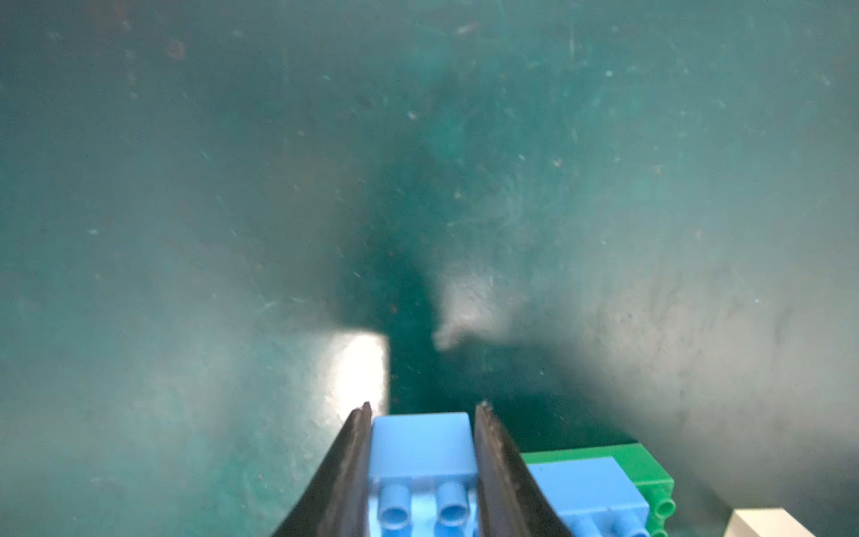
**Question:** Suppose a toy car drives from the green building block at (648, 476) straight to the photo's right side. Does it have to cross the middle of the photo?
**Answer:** No

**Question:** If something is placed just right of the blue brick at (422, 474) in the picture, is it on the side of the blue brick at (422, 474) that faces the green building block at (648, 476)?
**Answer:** Yes

